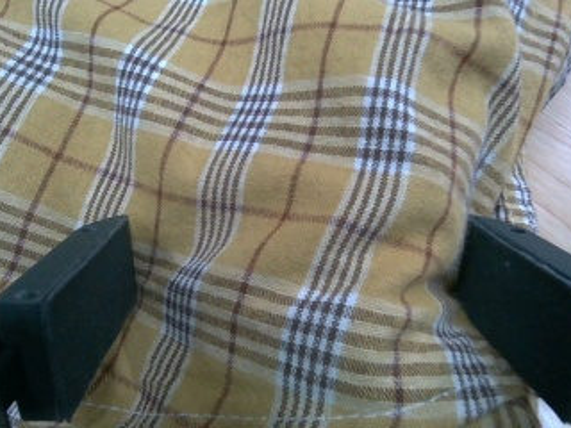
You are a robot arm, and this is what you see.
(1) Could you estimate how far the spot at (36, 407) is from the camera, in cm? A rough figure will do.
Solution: Approximately 6 cm
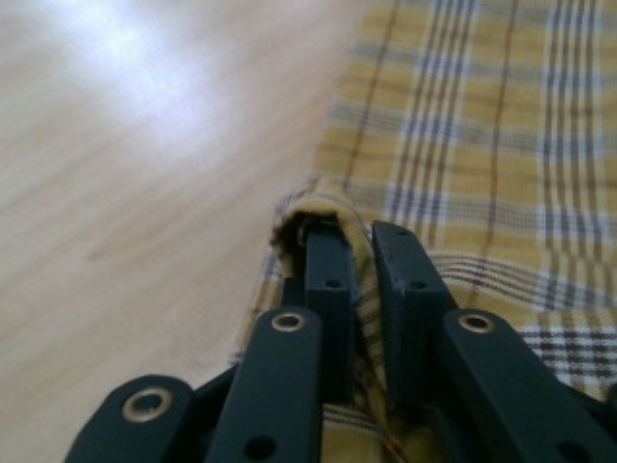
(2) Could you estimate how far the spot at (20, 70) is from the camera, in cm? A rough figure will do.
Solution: Approximately 21 cm
